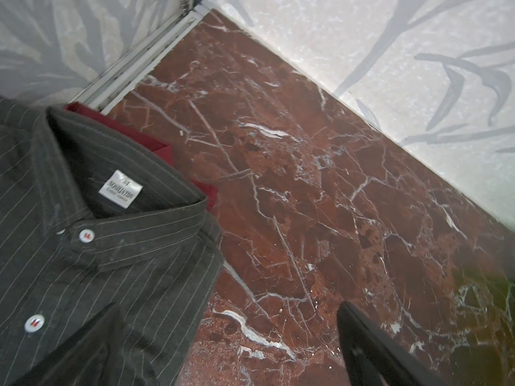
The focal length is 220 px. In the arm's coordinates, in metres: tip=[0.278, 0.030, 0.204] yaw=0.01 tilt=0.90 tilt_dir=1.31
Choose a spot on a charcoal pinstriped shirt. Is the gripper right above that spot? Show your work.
Charcoal pinstriped shirt: pixel (17, 169)
Spot straight below the gripper: (186, 302)
Gap right in the image ~ -0.165 m
Gap up in the image ~ 0.111 m
Image right, in the arm's axes = (cos(yaw), sin(yaw)) = (cos(0.01), sin(0.01)) = (1.000, 0.010)
Image up, in the arm's axes = (-sin(yaw), cos(yaw)) = (-0.010, 1.000)
Move = gap right * image right + gap up * image up = -0.165 * (1.000, 0.010) + 0.111 * (-0.010, 1.000) = (-0.166, 0.109) m
Goal = tip + move = (0.278, 0.030) + (-0.166, 0.109) = (0.112, 0.139) m
Length of the move = sqrt((-0.166)**2 + 0.109**2) = 0.199 m
Lined up (within 0.02 m)? 0.199 >= 0.02, so no
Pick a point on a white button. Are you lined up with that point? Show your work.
White button: pixel (35, 322)
Spot straight below the gripper: (186, 302)
Gap right in the image ~ -0.119 m
Gap up in the image ~ -0.011 m
Image right, in the arm's axes = (cos(yaw), sin(yaw)) = (cos(0.01), sin(0.01)) = (1.000, 0.010)
Image up, in the arm's axes = (-sin(yaw), cos(yaw)) = (-0.010, 1.000)
Move = gap right * image right + gap up * image up = -0.119 * (1.000, 0.010) + (-0.011) * (-0.010, 1.000) = (-0.119, -0.012) m
Goal = tip + move = (0.278, 0.030) + (-0.119, -0.012) = (0.159, 0.018) m
Length of the move = sqrt((-0.119)**2 + (-0.012)**2) = 0.120 m
Lined up (within 0.02 m)? 0.120 >= 0.02, so no
